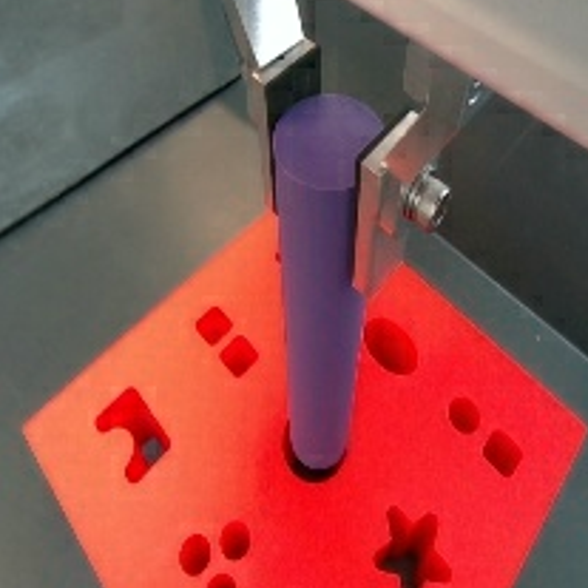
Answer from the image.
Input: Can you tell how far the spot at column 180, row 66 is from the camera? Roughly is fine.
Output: 452 millimetres.
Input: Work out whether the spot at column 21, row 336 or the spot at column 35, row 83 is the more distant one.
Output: The spot at column 35, row 83.
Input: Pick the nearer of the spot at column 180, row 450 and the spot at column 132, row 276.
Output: The spot at column 180, row 450.
